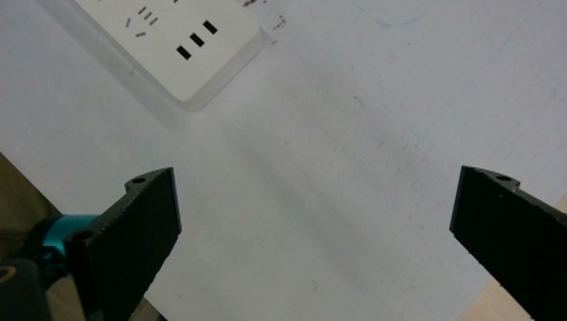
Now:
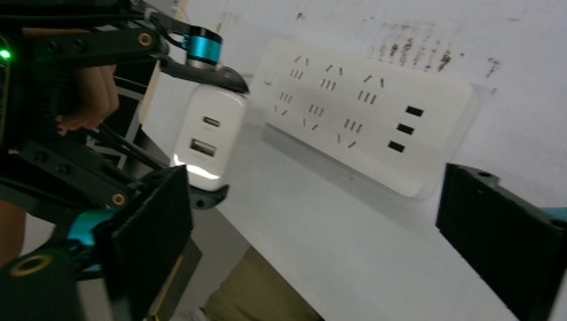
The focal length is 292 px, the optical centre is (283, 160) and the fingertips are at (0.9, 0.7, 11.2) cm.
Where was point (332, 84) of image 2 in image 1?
out of view
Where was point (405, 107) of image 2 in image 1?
[204, 20]
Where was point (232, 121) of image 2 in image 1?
out of view
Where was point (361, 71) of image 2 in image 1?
out of view
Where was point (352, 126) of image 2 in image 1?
[147, 16]
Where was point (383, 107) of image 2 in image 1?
[183, 11]
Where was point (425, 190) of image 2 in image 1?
[198, 100]
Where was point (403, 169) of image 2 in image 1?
[183, 75]
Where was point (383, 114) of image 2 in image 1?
[181, 17]
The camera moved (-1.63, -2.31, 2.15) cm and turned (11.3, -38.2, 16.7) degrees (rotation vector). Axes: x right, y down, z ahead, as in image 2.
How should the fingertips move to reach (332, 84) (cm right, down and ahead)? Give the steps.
Same point in image 1: out of view, so can't triangulate
Estimated depth: about 25.8 cm
Right of the camera = (x - centre x) * depth / focal length = (332 - 283) * 25.8 / 292 = 4.3 cm
Down from the camera = (y - centre y) * depth / focal length = (84 - 160) * 25.8 / 292 = -6.7 cm
From the fingertips = (right, down, depth) - fingertips = (4.3, -6.7, 25.8) - (0.9, 0.7, 11.2) = (3.4, -7.4, 14.6) cm
Between the fingers? no
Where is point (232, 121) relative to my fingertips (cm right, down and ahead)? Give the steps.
Same point in image 1: out of view, so can't triangulate
Estimated depth: about 12.9 cm
Right of the camera = (x - centre x) * depth / focal length = (232 - 283) * 12.9 / 292 = -2.3 cm
Down from the camera = (y - centre y) * depth / focal length = (121 - 160) * 12.9 / 292 = -1.7 cm
From the fingertips = (right, down, depth) - fingertips = (-2.3, -1.7, 12.9) - (0.9, 0.7, 11.2) = (-3.2, -2.4, 1.7) cm
Between the fingers? no
